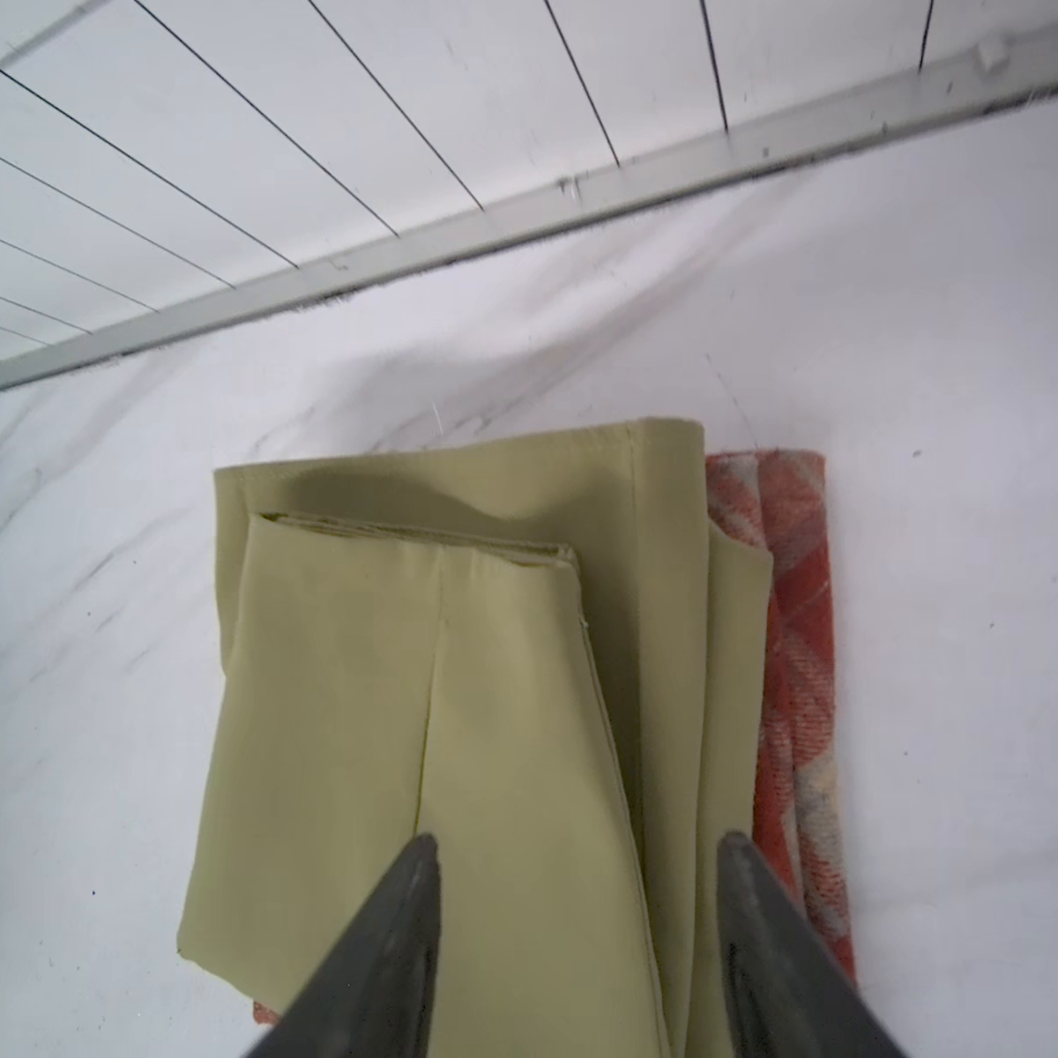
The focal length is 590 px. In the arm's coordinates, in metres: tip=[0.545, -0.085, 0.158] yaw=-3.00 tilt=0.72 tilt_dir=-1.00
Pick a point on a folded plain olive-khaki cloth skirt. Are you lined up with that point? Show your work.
Folded plain olive-khaki cloth skirt: pixel (437, 685)
Spot straight below the gripper: (666, 780)
Offset right in the picture ~ -0.073 m
Offset up in the picture ~ 0.020 m
Picture right, in the arm's axes = (cos(yaw), sin(yaw)) = (cos(-3.00), sin(-3.00)) = (-0.990, -0.141)
Picture up, in the arm's axes = (-sin(yaw), cos(yaw)) = (0.141, -0.990)
Move = offset right * picture right + offset up * picture up = -0.073 * (-0.990, -0.141) + 0.020 * (0.141, -0.990) = (0.075, -0.010) m
Goal = tip + move = (0.545, -0.085) + (0.075, -0.010) = (0.620, -0.095) m
Distance to move = sqrt(0.075**2 + (-0.010)**2) = 0.076 m
Lined up (within 0.02 m)? 0.076 >= 0.02, so no
